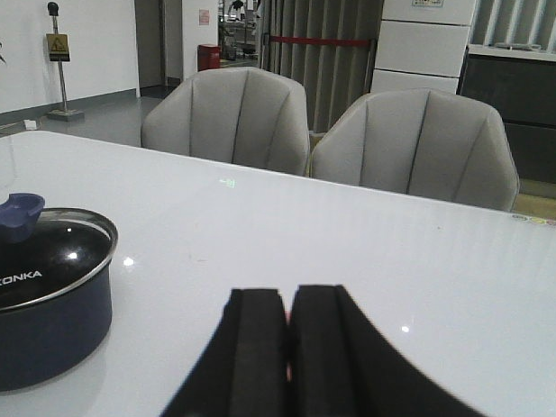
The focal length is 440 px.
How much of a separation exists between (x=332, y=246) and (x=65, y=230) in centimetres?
37.1

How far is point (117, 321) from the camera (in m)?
0.481

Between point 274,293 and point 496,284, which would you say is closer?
point 274,293

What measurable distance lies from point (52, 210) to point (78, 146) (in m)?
0.603

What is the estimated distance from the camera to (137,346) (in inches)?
17.72

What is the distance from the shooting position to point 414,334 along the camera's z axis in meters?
0.497

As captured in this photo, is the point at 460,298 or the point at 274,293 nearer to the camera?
the point at 274,293

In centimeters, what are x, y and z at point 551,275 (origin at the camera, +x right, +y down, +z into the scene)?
(38.8, 9.4, 63.7)

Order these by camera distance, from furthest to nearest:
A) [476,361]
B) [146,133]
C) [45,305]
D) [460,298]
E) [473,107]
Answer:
[146,133], [473,107], [460,298], [476,361], [45,305]

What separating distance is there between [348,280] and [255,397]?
0.520 m

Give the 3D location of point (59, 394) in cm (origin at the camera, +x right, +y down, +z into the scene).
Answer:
(-18.8, 16.1, 38.9)

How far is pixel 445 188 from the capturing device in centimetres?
110.0

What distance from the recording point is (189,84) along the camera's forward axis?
1261 mm

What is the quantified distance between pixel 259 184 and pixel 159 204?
20.9 cm

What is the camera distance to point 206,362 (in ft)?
0.290

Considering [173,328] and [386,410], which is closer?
[386,410]

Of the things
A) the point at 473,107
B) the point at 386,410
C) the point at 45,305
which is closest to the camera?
the point at 386,410

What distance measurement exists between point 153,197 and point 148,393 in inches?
17.64

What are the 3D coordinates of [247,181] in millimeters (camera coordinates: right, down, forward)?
(-62, -55, 898)

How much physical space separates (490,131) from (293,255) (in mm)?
663

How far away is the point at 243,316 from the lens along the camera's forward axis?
0.107 metres

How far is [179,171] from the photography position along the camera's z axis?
0.928m

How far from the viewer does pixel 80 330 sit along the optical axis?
39.8 centimetres
